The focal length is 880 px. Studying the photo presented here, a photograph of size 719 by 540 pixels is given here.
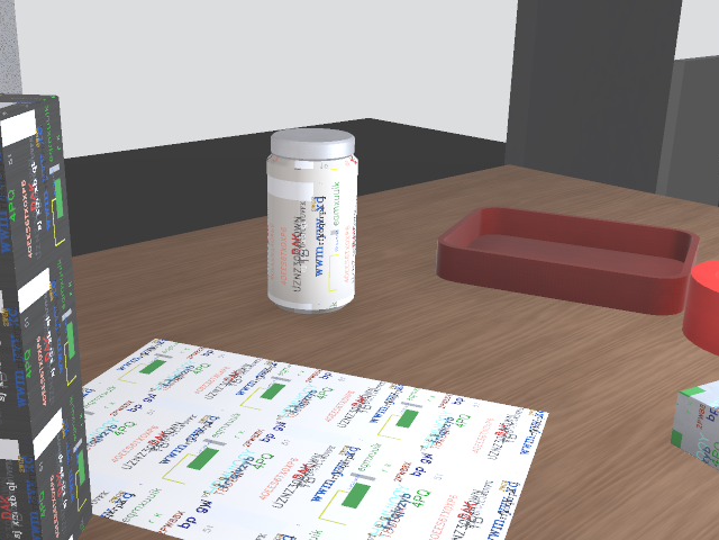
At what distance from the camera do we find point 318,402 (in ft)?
1.901

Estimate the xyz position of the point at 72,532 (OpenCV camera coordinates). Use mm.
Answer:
(-140, 128, 423)

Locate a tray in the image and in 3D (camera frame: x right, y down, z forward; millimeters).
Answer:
(571, 248), at (218, -23, 916)

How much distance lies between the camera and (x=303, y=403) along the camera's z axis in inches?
22.72

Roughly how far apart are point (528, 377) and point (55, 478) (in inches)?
13.58

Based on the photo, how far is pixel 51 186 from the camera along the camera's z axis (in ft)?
1.240

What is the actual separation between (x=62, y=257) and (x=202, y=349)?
0.879 feet

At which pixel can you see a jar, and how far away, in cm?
[311, 219], 69.6 cm

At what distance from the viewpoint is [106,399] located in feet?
1.876

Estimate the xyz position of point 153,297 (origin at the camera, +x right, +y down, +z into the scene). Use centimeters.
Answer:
(-17.8, 2.4, 75.3)

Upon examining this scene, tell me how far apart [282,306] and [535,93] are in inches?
72.97

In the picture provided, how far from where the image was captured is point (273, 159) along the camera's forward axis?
0.702m

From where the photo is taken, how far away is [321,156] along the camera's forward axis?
2.245 feet

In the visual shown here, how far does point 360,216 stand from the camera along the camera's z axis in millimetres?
1023

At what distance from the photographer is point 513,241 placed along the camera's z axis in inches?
36.75

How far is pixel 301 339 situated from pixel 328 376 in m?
0.069
